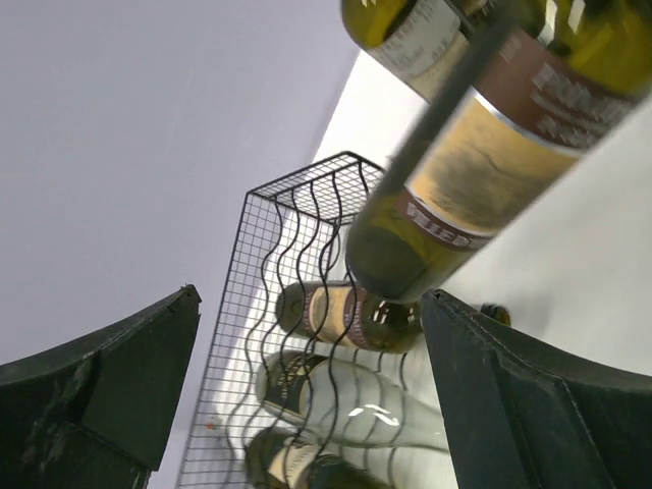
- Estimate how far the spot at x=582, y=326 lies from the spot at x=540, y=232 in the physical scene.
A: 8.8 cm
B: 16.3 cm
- A
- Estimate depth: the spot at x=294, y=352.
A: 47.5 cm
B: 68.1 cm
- A
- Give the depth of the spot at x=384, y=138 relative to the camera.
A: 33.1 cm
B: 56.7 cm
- B
